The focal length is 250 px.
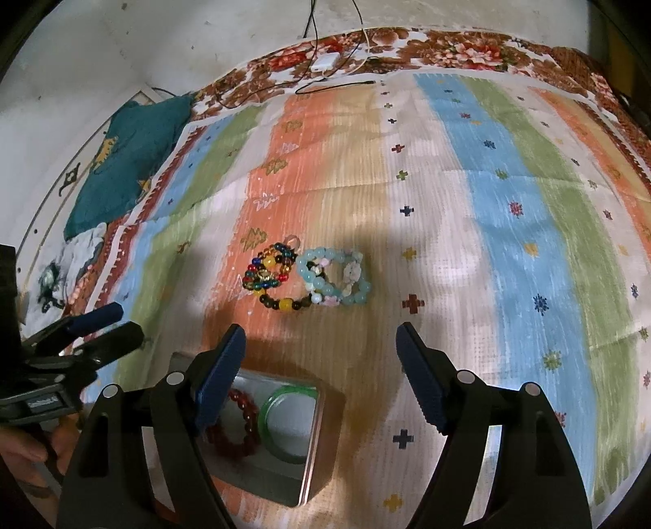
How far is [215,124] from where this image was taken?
60.1cm

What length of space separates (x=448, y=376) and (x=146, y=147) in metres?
0.867

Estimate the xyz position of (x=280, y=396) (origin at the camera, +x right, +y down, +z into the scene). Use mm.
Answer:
(-40, 119, 204)

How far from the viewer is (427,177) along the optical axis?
277 mm

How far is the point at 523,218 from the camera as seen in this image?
21.7 centimetres

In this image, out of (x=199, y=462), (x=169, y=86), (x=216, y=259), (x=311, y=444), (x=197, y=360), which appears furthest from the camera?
(x=169, y=86)

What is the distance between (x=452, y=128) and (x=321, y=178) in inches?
8.76

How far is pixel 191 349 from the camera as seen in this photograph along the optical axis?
253mm

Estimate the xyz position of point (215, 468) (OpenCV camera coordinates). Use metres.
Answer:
(-0.112, 0.206, 0.174)

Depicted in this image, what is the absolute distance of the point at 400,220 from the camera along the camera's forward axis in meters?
0.264

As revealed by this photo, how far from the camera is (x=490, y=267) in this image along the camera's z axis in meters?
0.206

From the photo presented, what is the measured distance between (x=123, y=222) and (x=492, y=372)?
0.762 meters

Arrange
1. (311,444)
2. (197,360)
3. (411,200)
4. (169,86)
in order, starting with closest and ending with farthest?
1. (197,360)
2. (311,444)
3. (411,200)
4. (169,86)

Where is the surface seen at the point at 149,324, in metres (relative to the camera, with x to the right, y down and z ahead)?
(-0.253, 0.083, 0.290)

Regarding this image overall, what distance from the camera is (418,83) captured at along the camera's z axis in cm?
42.5

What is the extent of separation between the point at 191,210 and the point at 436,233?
1.212ft

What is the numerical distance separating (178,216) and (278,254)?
256mm

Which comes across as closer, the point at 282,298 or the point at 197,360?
the point at 197,360

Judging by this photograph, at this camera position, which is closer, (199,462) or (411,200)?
(199,462)

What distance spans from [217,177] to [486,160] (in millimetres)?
454

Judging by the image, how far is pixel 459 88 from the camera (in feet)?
1.264

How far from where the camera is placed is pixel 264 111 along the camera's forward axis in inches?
20.71

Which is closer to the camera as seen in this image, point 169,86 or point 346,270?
point 346,270
